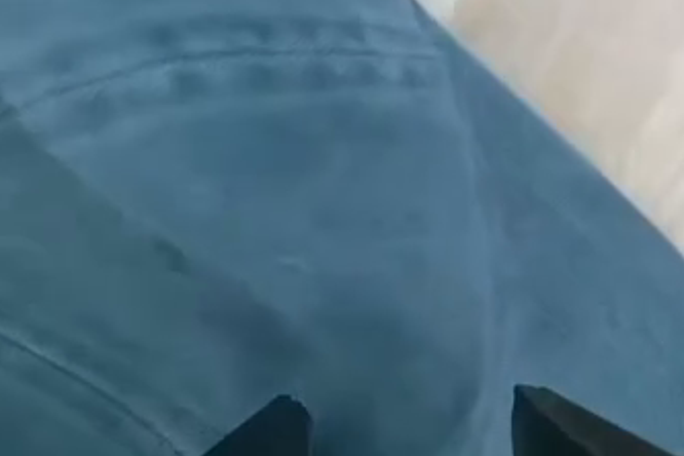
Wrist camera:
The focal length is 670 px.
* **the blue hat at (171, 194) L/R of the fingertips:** left
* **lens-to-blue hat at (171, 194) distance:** 0.130 meters
